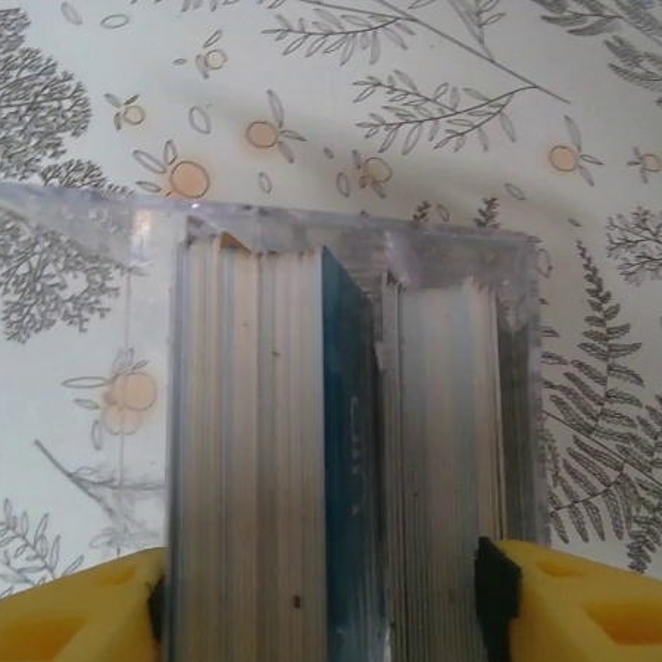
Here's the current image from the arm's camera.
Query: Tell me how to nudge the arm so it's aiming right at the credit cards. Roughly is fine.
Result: Left 1 centimeter / up 2 centimeters
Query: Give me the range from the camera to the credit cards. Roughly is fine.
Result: 8 centimeters
